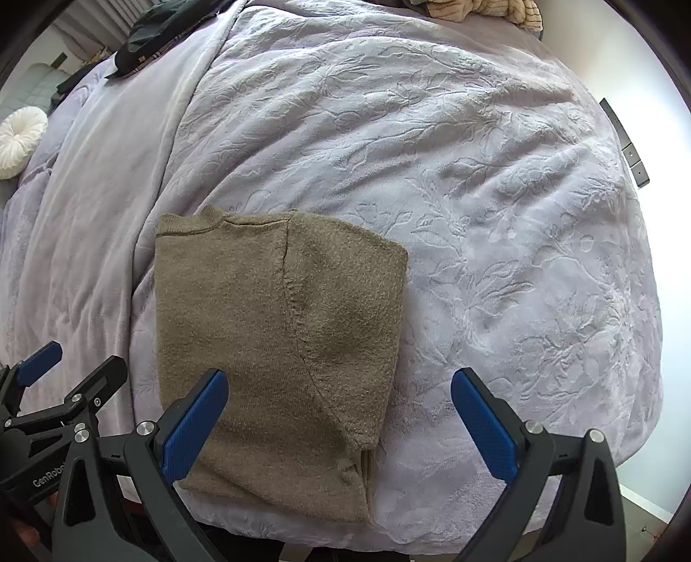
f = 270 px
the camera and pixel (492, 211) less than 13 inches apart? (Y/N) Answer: Y.
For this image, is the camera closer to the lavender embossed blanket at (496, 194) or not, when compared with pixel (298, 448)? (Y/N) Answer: N.
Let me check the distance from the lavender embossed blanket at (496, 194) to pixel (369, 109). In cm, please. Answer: 15.6
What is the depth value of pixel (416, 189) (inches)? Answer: 8.7
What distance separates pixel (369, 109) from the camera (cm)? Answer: 22.9
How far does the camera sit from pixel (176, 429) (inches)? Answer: 2.6
